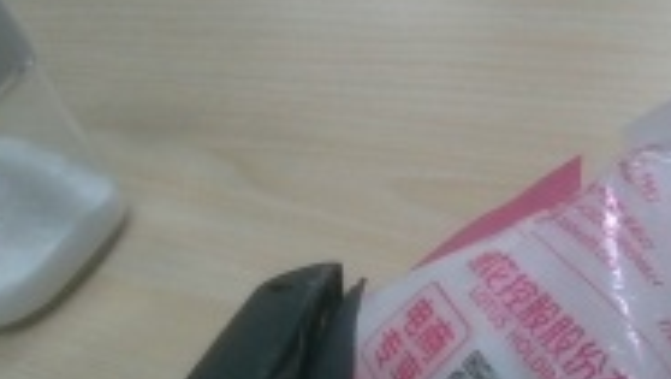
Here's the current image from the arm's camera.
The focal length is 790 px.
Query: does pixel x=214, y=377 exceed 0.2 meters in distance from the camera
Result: no
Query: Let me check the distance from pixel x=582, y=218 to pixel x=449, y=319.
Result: 0.037 meters
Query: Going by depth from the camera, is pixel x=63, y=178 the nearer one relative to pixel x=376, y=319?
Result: no
